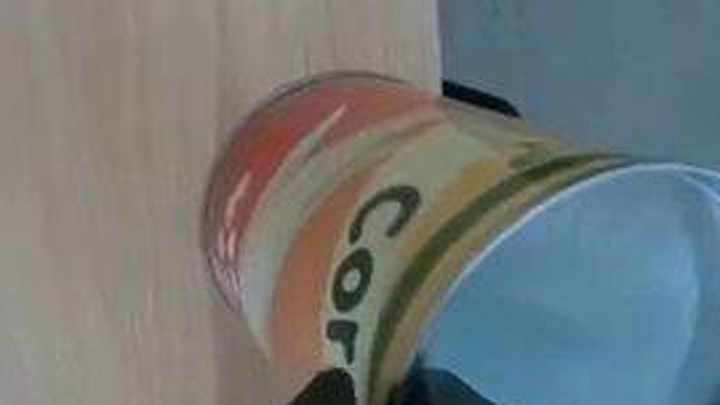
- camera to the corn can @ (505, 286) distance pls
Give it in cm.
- about 12.2 centimetres
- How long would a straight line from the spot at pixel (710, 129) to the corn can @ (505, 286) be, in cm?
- about 132.8 centimetres
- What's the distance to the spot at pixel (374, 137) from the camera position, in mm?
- about 138 millimetres
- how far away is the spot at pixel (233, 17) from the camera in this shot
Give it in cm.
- about 16.9 centimetres
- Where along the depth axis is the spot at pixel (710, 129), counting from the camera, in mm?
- about 1345 millimetres
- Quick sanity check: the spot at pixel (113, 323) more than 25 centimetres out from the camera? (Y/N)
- N
